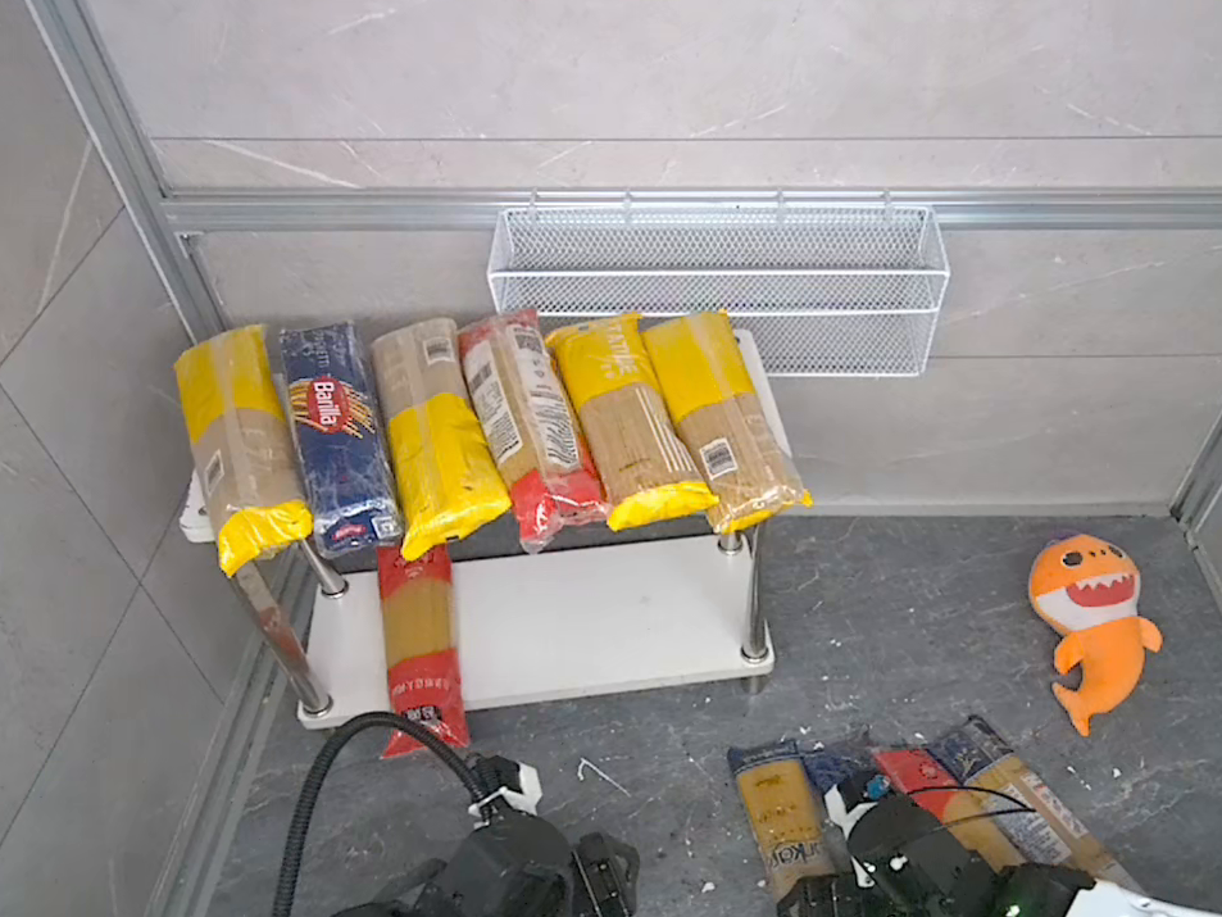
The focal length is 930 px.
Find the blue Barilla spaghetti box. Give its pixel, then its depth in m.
(350, 486), 0.709 m
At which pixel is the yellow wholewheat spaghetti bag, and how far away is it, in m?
(632, 432), 0.762 m
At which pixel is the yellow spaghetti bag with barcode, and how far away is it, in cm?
(741, 462), 74.0 cm
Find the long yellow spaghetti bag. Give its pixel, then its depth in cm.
(258, 507), 69.9 cm
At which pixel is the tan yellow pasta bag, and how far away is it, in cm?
(448, 477), 72.9 cm
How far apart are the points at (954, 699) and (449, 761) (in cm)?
60.6
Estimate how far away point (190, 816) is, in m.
1.010
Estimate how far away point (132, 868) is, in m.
0.895
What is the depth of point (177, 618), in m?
0.979
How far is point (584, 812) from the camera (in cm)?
96.3
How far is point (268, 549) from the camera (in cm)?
70.6
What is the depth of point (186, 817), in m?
1.009
